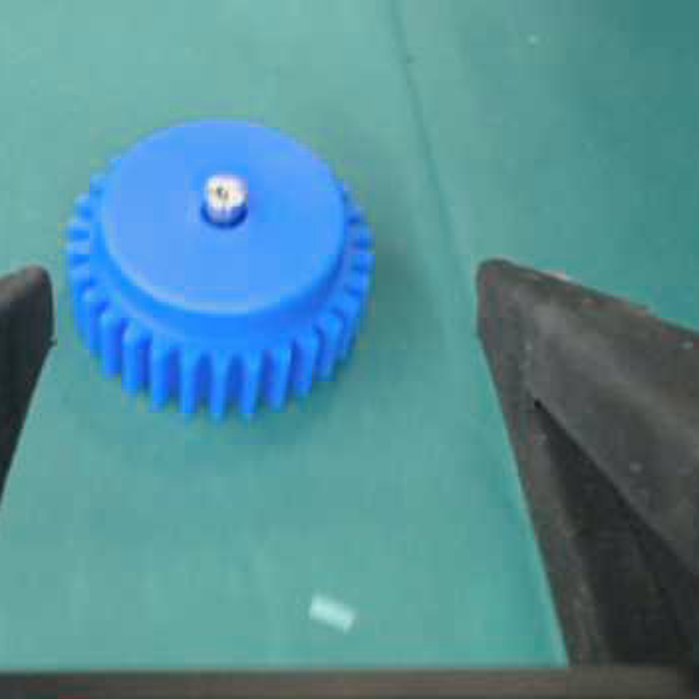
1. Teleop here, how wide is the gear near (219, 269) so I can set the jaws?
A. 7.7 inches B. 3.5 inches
B
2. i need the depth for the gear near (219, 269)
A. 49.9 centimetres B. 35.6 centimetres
B
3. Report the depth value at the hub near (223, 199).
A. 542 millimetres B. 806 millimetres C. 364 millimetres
C
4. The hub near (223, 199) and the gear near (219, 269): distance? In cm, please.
2.1 centimetres
